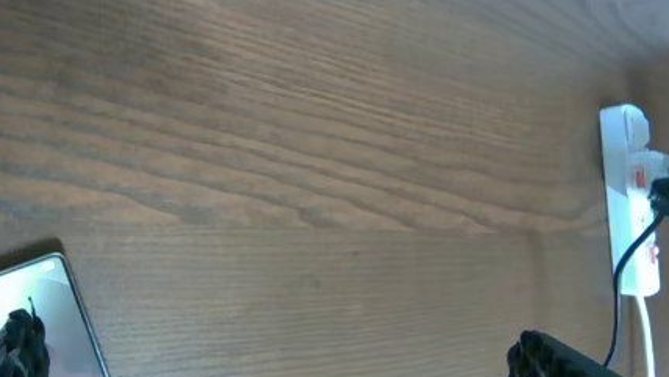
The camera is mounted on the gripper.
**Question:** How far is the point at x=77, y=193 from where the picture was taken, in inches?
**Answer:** 9.7

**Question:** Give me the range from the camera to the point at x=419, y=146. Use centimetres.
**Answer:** 40.8

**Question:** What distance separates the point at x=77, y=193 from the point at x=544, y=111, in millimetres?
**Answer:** 449

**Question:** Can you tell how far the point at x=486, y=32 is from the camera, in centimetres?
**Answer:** 48.1

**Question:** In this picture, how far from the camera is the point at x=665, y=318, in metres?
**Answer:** 0.648

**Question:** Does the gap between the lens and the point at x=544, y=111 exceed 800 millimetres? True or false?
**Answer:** False.

